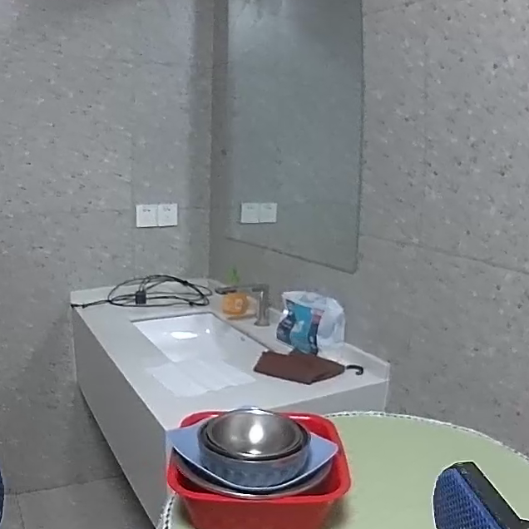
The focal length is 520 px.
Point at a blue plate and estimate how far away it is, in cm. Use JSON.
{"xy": [321, 451], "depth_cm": 64.9}
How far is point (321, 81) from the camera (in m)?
1.37
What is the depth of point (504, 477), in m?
0.68
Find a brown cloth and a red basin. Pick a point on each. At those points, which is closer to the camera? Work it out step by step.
Brown cloth: at (298, 368), depth ≈ 130.2 cm
Red basin: at (254, 506), depth ≈ 58.3 cm
Depths: 58.3 < 130.2
Closer: red basin
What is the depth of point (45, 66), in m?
1.67
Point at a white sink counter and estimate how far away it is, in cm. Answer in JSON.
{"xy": [214, 364], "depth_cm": 138.3}
